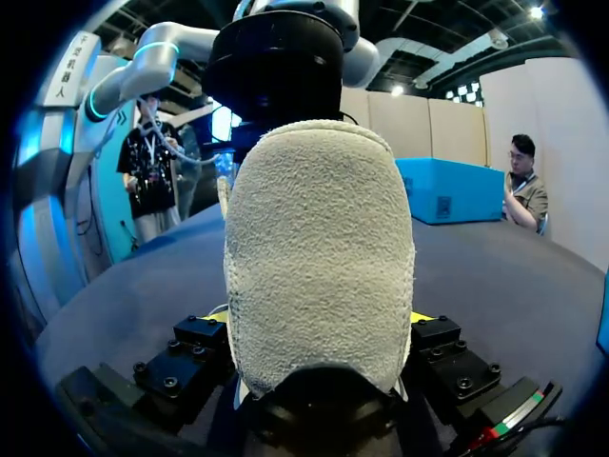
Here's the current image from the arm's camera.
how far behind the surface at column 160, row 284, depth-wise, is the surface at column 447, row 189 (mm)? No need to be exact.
169 millimetres
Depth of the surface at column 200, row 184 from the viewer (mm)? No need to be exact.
1972 millimetres
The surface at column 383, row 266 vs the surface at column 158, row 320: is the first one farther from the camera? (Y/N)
N
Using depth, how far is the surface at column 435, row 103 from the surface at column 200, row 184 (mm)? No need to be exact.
3046 millimetres
